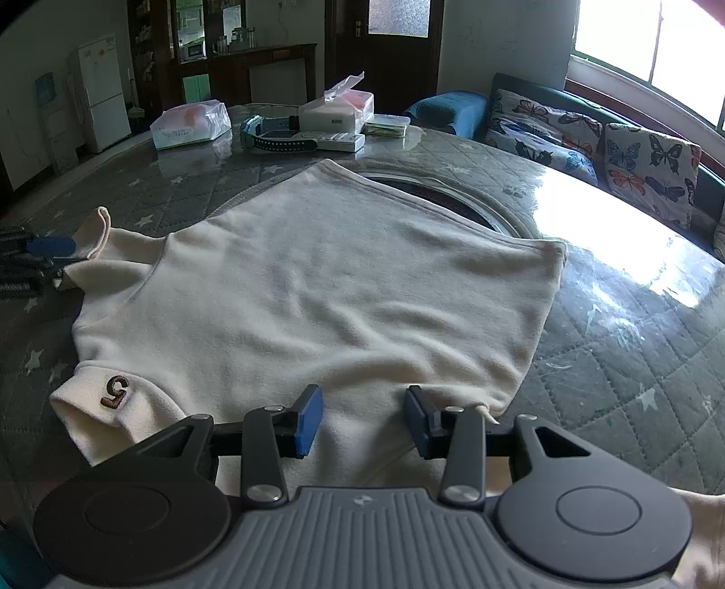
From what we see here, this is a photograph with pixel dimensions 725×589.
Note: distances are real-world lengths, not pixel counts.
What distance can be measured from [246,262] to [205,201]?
5.44 inches

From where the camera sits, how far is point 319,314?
220 mm

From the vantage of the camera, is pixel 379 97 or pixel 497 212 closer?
pixel 497 212

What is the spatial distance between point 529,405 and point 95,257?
0.38 m

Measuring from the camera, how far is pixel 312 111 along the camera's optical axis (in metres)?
0.43

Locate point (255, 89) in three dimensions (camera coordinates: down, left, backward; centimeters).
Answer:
(-179.0, 85.2, -212.8)

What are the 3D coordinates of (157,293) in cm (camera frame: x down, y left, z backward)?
(-1.6, 15.4, -21.9)

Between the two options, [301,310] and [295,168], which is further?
[295,168]

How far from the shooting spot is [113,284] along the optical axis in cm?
21.9

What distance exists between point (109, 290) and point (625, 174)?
2.00 m

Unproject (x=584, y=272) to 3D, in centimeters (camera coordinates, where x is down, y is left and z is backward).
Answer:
(-4.0, -20.9, -26.6)

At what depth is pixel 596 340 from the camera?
8.25 inches

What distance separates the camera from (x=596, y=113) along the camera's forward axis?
4.109ft

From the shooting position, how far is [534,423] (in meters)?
0.08

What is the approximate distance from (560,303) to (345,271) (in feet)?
0.57

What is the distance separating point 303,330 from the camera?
20.9cm

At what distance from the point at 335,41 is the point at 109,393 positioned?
2.65 m

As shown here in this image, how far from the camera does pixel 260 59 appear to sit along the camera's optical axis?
167.5 centimetres

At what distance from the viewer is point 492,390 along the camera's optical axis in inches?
6.84

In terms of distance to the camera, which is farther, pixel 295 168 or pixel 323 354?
pixel 295 168

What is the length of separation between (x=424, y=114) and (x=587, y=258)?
3.857 ft

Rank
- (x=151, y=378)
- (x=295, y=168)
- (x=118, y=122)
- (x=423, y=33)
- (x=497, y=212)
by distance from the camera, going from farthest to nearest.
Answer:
1. (x=118, y=122)
2. (x=423, y=33)
3. (x=295, y=168)
4. (x=497, y=212)
5. (x=151, y=378)

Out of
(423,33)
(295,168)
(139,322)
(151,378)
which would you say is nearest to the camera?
(151,378)
